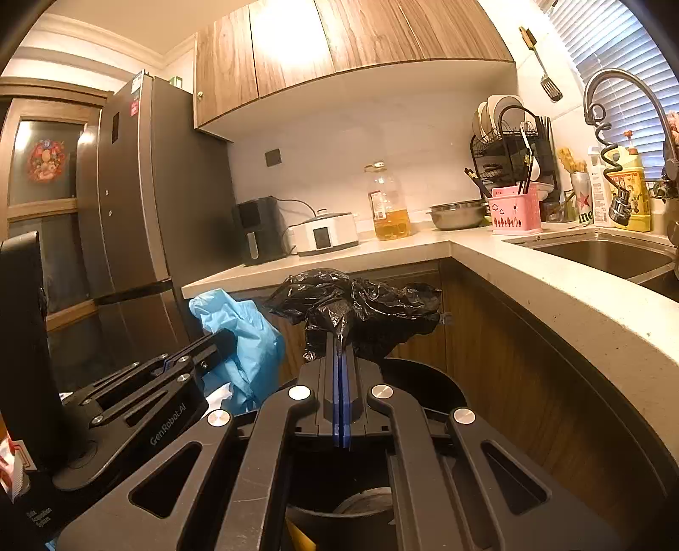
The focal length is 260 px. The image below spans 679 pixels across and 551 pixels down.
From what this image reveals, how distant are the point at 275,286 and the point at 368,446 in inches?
31.97

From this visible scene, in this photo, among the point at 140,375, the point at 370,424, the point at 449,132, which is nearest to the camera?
the point at 370,424

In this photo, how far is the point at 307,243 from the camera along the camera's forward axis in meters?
1.041

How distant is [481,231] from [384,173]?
473 mm

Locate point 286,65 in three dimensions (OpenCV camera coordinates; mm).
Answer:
(-224, -927, 852)

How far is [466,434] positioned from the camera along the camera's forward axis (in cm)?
5.9

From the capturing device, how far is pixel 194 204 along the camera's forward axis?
1.039 meters

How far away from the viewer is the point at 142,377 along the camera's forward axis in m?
0.124

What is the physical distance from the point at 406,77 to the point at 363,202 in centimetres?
67.4

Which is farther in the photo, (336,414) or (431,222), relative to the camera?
(431,222)

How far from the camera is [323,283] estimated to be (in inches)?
6.01

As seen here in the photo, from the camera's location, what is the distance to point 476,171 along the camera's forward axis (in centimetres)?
112.5

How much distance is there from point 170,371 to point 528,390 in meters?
0.445

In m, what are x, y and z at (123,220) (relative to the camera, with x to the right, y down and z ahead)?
(-0.858, -0.227, 0.772)

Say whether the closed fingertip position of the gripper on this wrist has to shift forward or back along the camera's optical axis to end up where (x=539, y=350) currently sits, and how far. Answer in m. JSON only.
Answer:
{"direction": "forward", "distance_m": 0.144}

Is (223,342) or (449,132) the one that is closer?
(223,342)

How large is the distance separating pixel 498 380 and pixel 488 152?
1.104m

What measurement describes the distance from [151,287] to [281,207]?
0.788m

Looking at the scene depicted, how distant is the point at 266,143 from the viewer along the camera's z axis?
4.279ft

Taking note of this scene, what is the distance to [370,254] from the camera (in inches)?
29.85

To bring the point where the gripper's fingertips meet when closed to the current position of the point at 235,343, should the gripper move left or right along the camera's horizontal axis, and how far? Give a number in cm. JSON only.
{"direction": "left", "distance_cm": 7.0}

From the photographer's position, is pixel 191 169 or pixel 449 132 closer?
pixel 191 169

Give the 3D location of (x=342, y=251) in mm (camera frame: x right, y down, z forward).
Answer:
(18, -99, 993)

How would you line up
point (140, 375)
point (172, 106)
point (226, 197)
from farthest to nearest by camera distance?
1. point (226, 197)
2. point (172, 106)
3. point (140, 375)

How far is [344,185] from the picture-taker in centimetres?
127.5

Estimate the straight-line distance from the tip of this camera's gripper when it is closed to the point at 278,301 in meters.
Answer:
0.048

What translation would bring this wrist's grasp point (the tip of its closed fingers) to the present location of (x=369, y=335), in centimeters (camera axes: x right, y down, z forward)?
(1.6, -0.5, 0.8)
